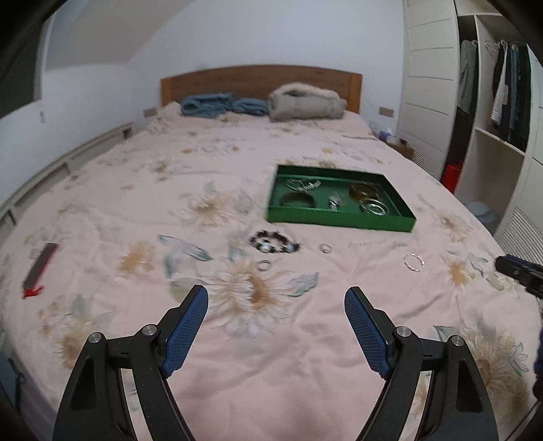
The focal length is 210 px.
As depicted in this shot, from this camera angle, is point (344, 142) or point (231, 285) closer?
point (231, 285)

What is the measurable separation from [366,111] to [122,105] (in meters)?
2.44

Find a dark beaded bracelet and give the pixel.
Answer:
(274, 242)

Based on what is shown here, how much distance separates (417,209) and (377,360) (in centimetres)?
48.8

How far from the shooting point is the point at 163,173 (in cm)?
58.0

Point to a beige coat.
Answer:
[305, 101]

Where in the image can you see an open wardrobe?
(491, 118)

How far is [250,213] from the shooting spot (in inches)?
15.71

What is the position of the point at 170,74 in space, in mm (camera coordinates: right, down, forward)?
(-1001, -1485, 1377)

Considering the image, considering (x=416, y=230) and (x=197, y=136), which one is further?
(x=197, y=136)

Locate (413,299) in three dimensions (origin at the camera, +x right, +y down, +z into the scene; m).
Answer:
(0.200, 0.100, 0.246)

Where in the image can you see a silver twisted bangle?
(413, 262)

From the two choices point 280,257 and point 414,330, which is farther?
point 280,257

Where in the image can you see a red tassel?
[39,266]

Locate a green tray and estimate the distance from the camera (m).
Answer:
(339, 222), 0.371 m

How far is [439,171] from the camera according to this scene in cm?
120.0

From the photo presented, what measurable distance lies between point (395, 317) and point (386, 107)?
2.12 metres

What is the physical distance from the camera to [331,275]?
28.7cm

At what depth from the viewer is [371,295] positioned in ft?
0.84

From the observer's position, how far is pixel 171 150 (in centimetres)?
80.0

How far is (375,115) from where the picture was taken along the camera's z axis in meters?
1.65

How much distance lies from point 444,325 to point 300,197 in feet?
1.23

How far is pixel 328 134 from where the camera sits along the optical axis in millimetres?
1067
